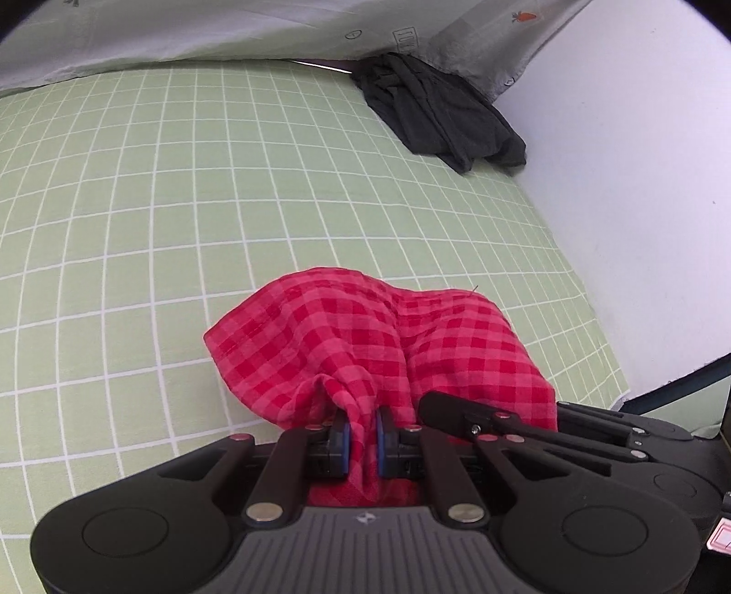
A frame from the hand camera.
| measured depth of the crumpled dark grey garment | 441 mm |
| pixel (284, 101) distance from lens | 365 mm |
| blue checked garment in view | No |
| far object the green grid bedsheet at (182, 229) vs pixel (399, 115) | Pixel (399, 115) |
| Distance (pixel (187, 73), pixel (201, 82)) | 39 mm |
